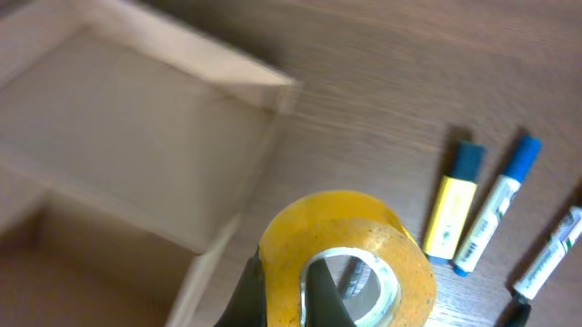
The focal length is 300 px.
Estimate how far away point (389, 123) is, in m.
0.271
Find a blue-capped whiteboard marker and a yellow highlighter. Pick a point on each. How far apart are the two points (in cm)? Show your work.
Blue-capped whiteboard marker: pixel (510, 180), depth ≈ 25.8 cm
Yellow highlighter: pixel (457, 189), depth ≈ 25.9 cm
Offset across the image ≈ 4.7 cm
Depth offset = 25.9 − 25.8 = 0.1 cm
Total distance = √(offset across the image² + depth offset²) = √(4.7² + 0.1²) = 4.7 cm
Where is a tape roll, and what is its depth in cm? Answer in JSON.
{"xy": [338, 219], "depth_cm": 8.5}
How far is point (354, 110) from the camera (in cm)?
27.1
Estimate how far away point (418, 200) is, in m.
0.280
